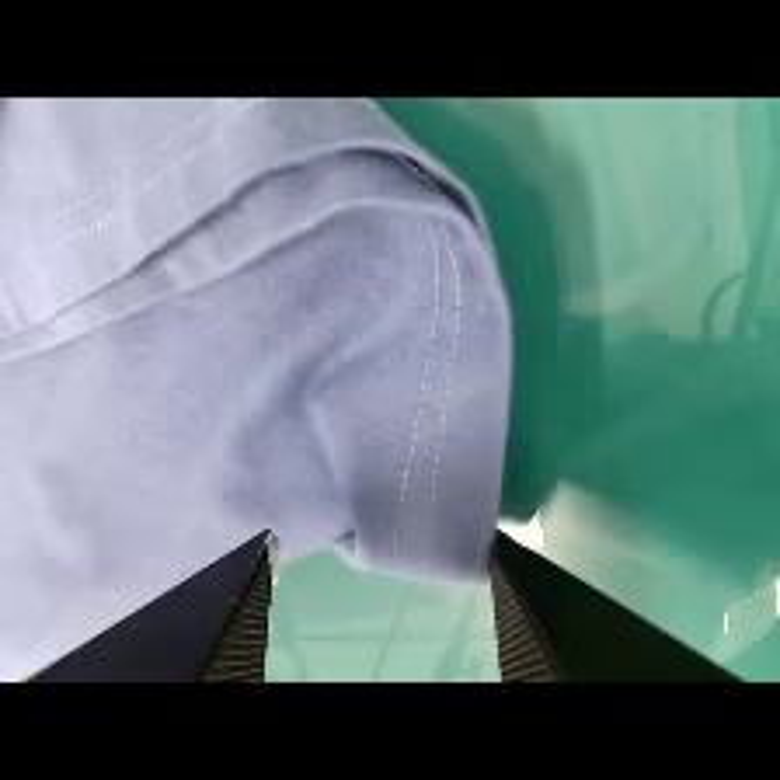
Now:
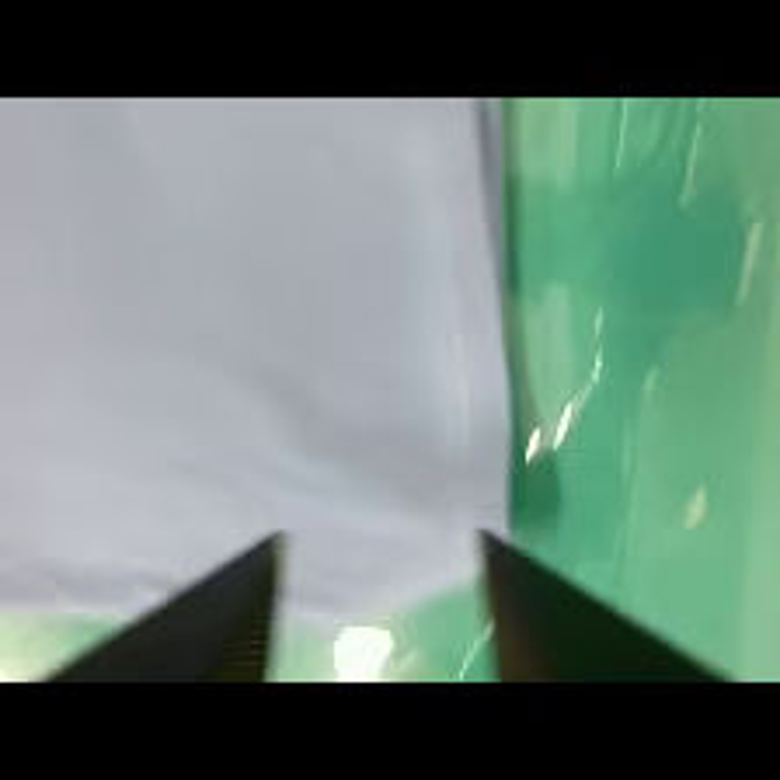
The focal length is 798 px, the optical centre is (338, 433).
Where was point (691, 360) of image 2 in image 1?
out of view
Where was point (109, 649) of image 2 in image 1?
on the gripper
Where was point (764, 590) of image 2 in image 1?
out of view
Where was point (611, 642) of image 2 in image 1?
on the gripper
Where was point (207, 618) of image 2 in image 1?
on the gripper
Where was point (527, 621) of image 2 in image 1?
on the gripper
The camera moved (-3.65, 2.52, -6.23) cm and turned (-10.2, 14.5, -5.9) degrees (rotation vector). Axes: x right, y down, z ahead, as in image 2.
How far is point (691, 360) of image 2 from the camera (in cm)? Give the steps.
Same point in image 1: out of view, so can't triangulate
Depth ≈ 22.5 cm
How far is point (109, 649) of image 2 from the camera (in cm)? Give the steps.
Same point in image 1: it moves with the camera, so can't triangulate
Depth ≈ 11.3 cm
